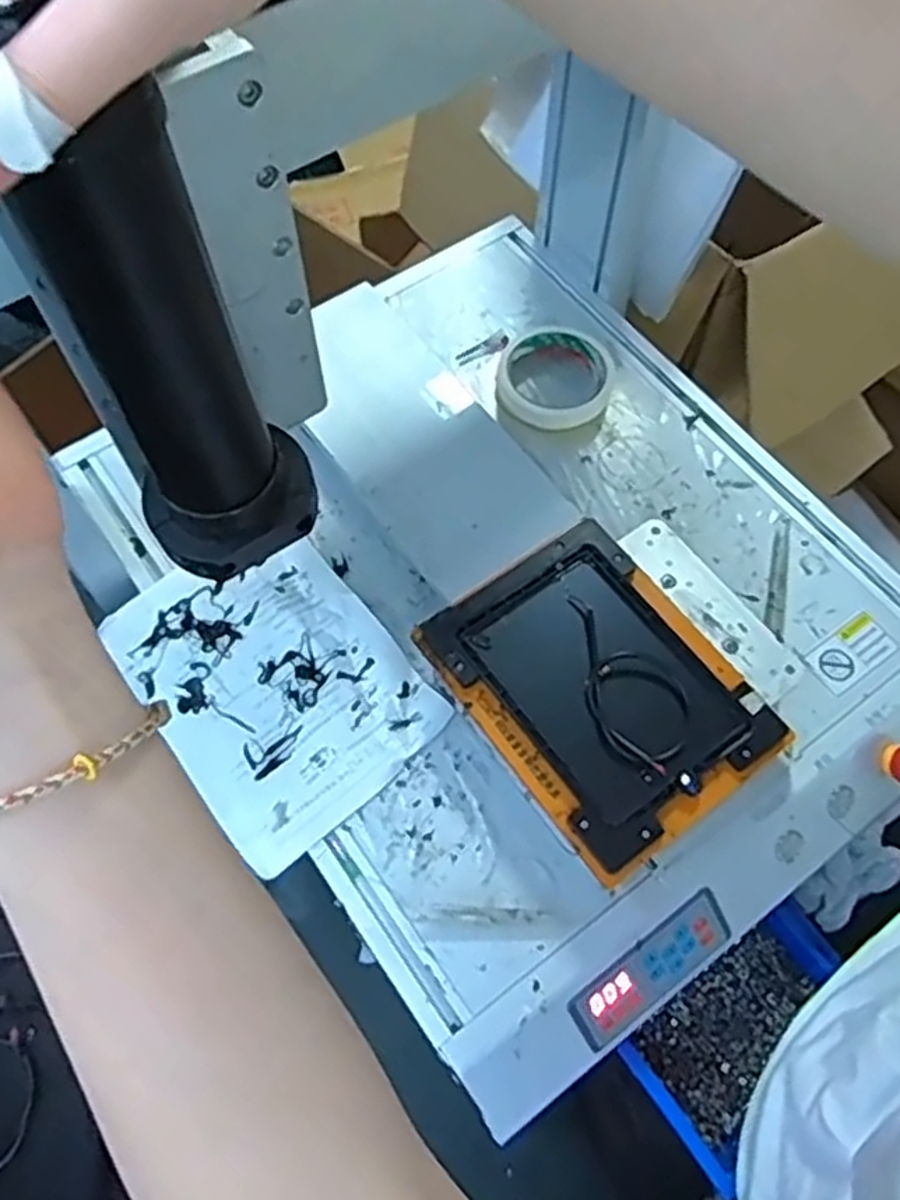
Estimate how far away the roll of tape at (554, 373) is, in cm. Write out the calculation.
Edges: (495, 379), (614, 379)
Physical size ≈ 9.4 cm
Size in pixels = 614 − 495 = 119 px
Focal length ≈ 890 px
Distance from the camera = focal length × physical size ÷ size in pixels = 890 × 9.4 ÷ 119 = 70.3 cm
